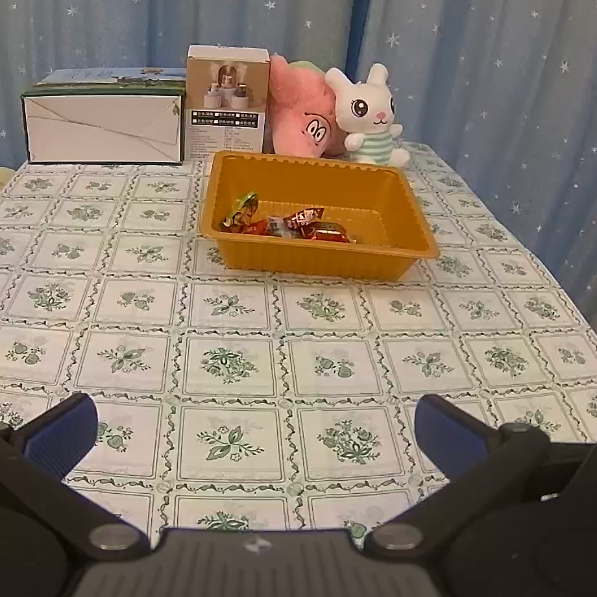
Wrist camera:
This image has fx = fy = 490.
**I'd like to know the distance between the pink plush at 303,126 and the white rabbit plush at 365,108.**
Approximately 4.2 inches.

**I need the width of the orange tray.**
Approximately 10.7 inches.

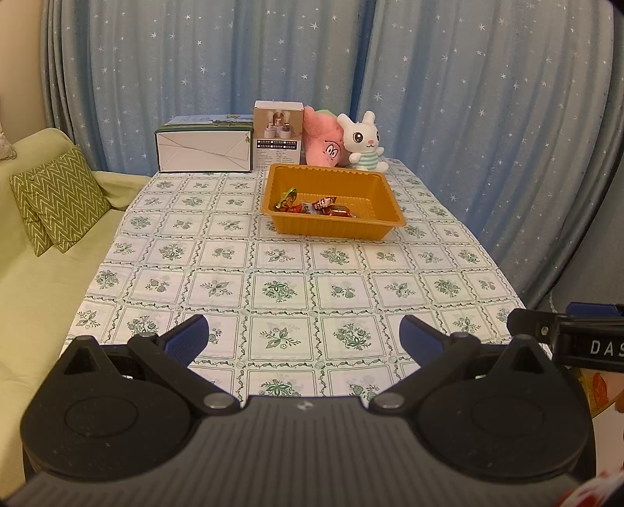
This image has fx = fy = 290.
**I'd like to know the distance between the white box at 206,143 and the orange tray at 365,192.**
Approximately 17.1 inches.

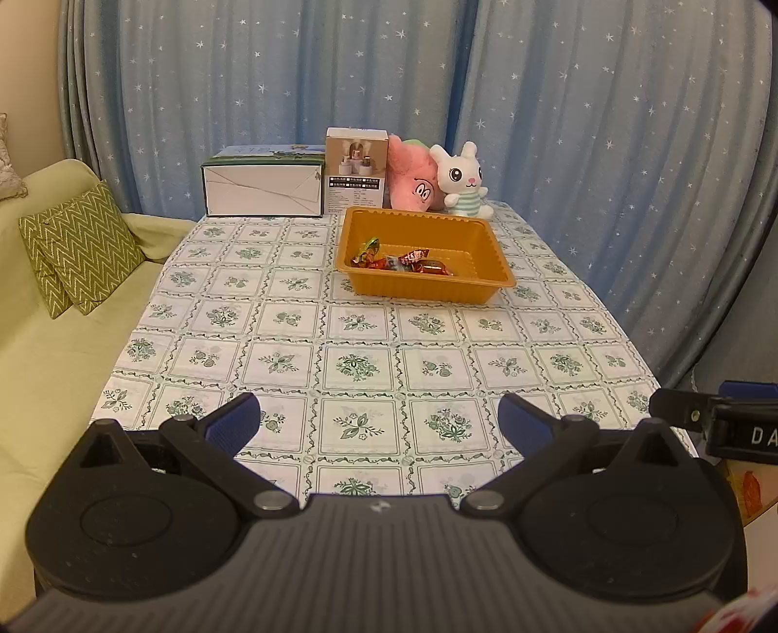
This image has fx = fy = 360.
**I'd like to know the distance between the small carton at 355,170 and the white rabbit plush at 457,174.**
Approximately 8.8 inches.

